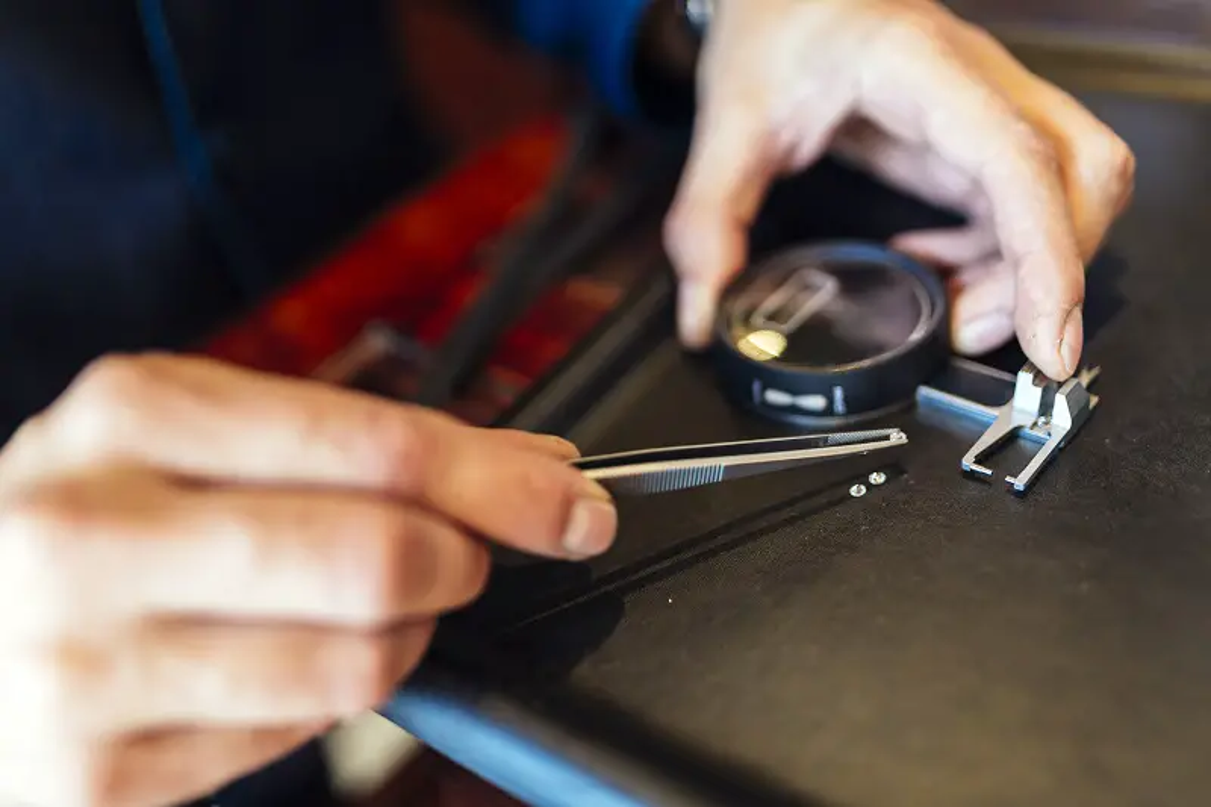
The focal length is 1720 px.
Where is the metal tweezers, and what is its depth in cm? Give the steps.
Pixel: (727, 459)
Endpoints: (585, 474), (905, 438)
Apparent size = √((905 − 585)² + (474 − 438)²) = 322 px
Actual size ≈ 6.8 cm
Depth = focal length × actual size ÷ apparent size = 1720 × 6.8 ÷ 322 = 36.3 cm
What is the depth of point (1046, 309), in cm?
36.9
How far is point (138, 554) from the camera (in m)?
0.296
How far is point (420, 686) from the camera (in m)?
0.329
